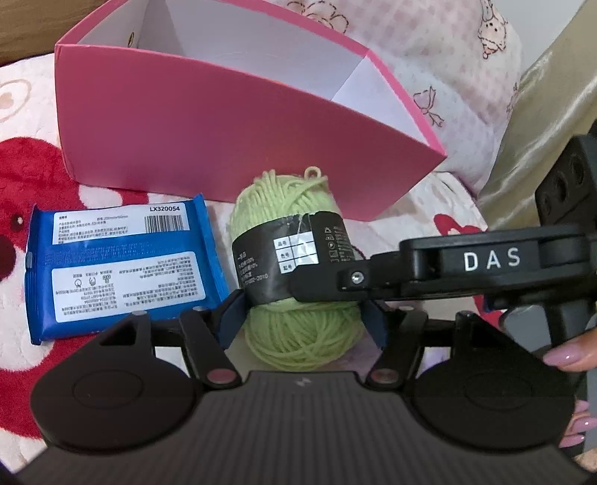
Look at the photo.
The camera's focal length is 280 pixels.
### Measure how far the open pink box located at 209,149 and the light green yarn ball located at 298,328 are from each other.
0.116 metres.

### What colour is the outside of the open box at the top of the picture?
Pink

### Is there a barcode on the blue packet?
Yes

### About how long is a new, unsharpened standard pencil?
About 19 cm

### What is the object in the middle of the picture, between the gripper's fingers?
A ball of yarn

